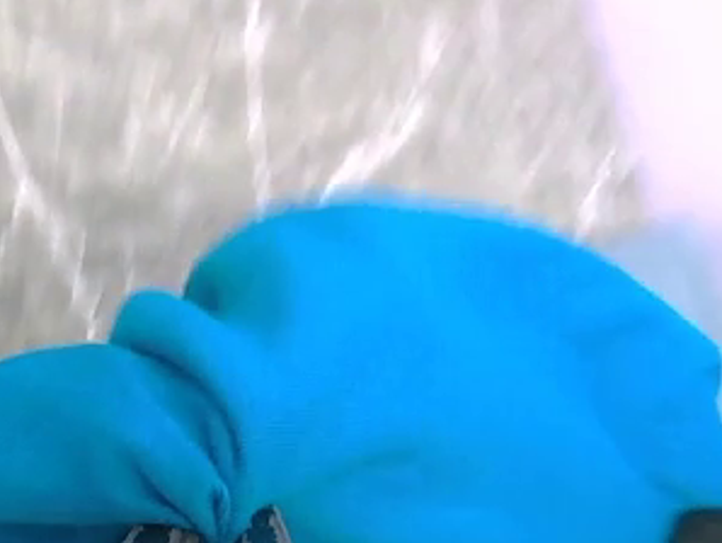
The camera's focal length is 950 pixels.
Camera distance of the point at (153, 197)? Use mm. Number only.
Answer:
442
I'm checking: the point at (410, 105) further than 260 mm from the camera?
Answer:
Yes
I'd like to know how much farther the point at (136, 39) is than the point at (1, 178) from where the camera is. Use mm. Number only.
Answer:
75
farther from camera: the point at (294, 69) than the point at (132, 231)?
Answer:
Yes
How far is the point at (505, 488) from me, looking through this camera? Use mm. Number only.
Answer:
241
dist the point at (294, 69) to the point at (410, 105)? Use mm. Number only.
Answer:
91
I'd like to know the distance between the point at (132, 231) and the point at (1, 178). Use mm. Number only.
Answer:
63
